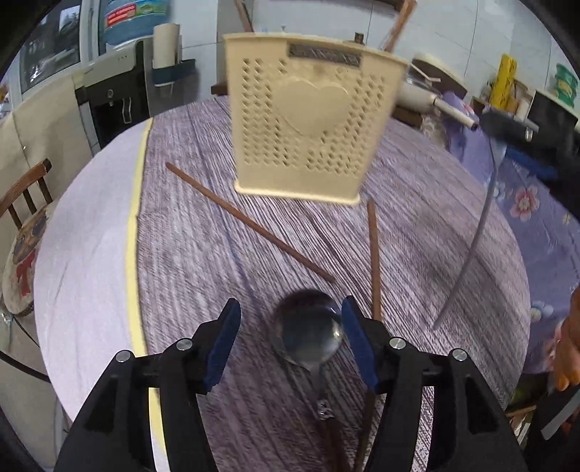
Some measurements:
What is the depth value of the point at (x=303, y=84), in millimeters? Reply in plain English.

From where the picture was taken, the point at (x=303, y=84) is about 132 mm away.

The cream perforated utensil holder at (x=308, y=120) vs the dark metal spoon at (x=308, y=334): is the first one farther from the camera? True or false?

true

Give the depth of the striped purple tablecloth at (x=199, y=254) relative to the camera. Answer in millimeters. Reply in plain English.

The camera is separated from the striped purple tablecloth at (x=199, y=254) by 168 mm.

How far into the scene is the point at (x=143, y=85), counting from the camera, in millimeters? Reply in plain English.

From where the picture was taken, the point at (x=143, y=85) is about 463 mm away.

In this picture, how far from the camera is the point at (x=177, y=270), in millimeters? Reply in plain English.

The estimated depth of the point at (x=177, y=270) from the camera is 156 mm.

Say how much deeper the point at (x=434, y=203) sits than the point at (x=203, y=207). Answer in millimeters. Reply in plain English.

How much farther the point at (x=434, y=203) is than the point at (x=203, y=207) from the camera: 48 mm.

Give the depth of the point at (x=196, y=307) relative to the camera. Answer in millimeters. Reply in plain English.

In camera coordinates, the point at (x=196, y=307) has a depth of 140 mm.

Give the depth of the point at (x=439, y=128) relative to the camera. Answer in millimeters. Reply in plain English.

The depth of the point at (x=439, y=128) is 610 mm.

